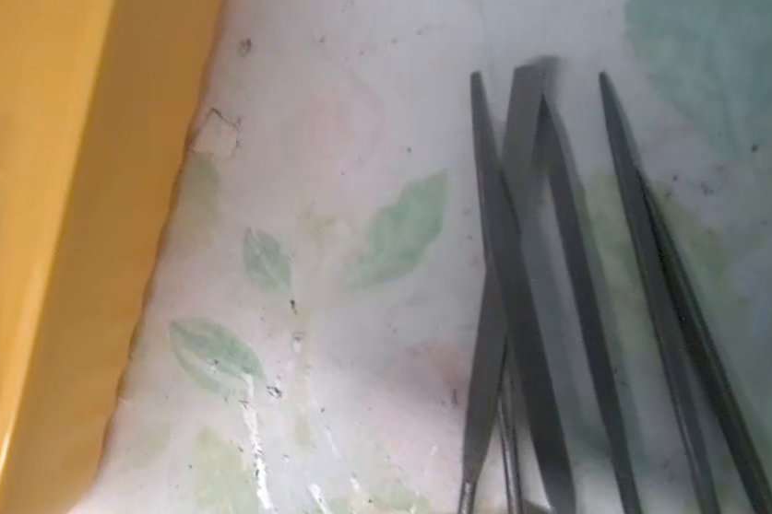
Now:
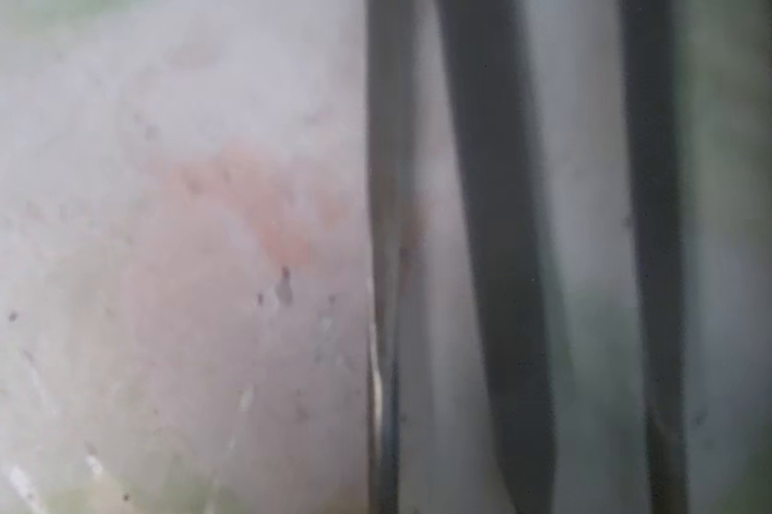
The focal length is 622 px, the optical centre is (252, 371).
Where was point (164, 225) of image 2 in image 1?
[398, 370]
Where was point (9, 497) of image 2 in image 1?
[309, 500]
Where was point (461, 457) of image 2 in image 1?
[545, 483]
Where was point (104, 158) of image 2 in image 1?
[372, 341]
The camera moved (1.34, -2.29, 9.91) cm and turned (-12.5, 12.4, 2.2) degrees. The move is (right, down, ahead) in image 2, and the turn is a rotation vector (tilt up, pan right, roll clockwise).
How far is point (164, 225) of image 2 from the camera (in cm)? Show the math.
In image 1: (398, 370)
Lens distortion: small, but non-square pixels can throw off triangulation
Depth by eye ~ 7.8 cm
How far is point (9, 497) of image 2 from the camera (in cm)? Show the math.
In image 1: (309, 500)
Lens distortion: small, but non-square pixels can throw off triangulation
Depth by eye ~ 9.4 cm
